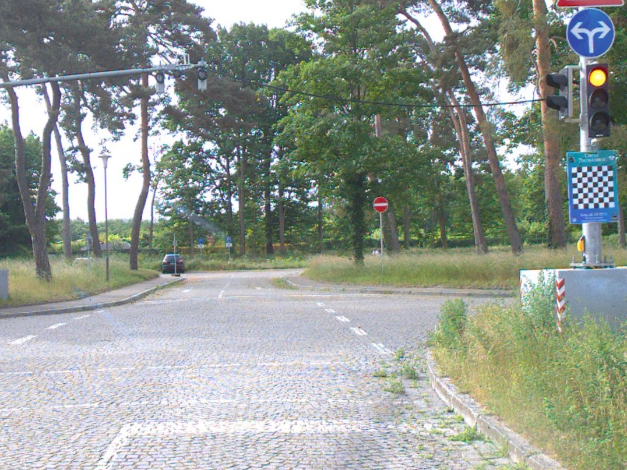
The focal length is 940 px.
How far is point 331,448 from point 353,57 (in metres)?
36.2

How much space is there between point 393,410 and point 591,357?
2.13 m

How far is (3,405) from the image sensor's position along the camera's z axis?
32.2 ft

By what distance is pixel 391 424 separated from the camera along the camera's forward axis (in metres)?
8.36

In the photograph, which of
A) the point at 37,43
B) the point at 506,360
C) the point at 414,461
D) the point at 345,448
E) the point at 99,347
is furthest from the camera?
the point at 37,43

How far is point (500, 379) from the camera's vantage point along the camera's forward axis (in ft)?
28.5

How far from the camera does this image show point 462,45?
40.8 metres

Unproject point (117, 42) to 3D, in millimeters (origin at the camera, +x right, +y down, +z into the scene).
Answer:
(-6928, -6489, 33031)

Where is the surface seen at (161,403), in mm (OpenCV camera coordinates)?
(-1541, 1622, 9420)

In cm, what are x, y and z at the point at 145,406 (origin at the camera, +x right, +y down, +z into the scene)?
(-167, 163, 930)

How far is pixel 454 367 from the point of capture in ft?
33.6

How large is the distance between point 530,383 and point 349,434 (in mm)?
1827

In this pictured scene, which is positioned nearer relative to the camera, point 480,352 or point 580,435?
point 580,435

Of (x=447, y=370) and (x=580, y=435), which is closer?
(x=580, y=435)

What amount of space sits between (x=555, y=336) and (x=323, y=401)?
2460 mm

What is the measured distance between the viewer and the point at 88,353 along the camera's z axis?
571 inches

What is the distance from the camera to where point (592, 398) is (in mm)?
7354

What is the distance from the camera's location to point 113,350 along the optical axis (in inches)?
585

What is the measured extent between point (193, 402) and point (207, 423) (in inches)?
45.1

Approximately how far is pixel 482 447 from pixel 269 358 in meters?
5.98

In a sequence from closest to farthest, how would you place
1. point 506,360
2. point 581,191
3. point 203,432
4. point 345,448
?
point 345,448, point 203,432, point 506,360, point 581,191

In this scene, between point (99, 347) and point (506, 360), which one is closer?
point (506, 360)

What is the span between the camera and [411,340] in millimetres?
15397
